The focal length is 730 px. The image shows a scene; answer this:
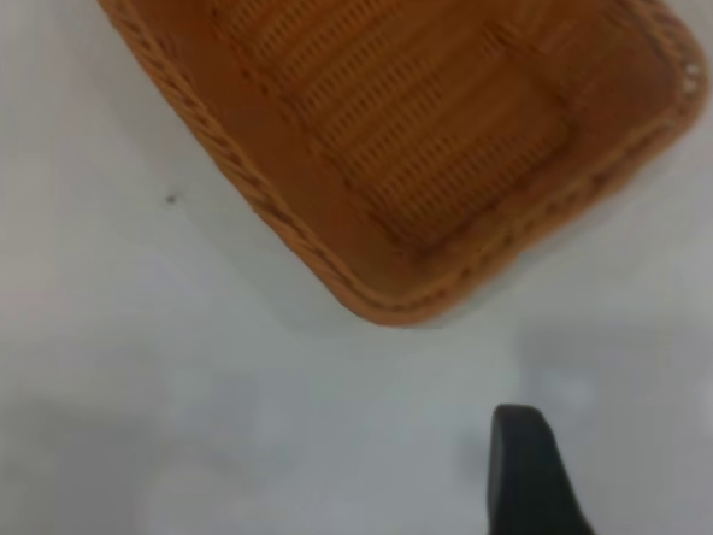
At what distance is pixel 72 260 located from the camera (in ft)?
1.486

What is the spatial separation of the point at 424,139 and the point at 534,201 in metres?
0.100

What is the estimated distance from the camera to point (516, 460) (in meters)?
0.105

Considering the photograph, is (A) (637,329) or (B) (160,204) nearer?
(A) (637,329)

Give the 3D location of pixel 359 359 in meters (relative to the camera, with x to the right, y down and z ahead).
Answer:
(0.002, 0.053, 0.418)

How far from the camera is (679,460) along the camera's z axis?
38.5cm

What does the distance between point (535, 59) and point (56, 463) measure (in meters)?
0.364

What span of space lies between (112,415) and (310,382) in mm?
121

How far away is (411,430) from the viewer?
409mm

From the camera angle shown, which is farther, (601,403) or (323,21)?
(323,21)

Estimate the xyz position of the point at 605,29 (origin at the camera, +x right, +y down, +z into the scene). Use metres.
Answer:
(0.122, -0.117, 0.365)

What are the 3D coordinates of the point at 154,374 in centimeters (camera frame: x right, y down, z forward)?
(-12.0, 6.3, 43.6)

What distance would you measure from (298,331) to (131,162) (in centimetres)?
15.0

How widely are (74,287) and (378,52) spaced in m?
0.232

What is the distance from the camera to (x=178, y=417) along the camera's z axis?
430mm

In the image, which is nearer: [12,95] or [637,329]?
[637,329]

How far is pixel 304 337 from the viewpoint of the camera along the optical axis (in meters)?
0.425

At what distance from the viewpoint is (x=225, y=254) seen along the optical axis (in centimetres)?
43.9

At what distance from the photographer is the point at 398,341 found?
16.40 inches

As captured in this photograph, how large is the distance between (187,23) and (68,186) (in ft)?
0.418

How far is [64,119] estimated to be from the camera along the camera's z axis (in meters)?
0.466
